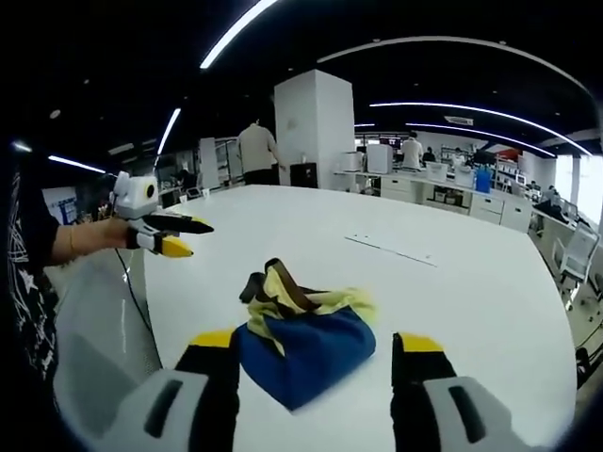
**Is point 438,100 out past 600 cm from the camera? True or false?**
false

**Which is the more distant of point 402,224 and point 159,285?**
Point 402,224 lies farther out.

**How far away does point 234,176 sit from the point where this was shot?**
Roughly 602.2 cm from the viewpoint.

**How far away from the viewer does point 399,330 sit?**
Roughly 27.2 cm from the viewpoint.

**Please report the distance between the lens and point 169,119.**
Maybe 334.6 cm.

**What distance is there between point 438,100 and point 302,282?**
517.5 cm

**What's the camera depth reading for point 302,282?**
About 41.2 cm from the camera.

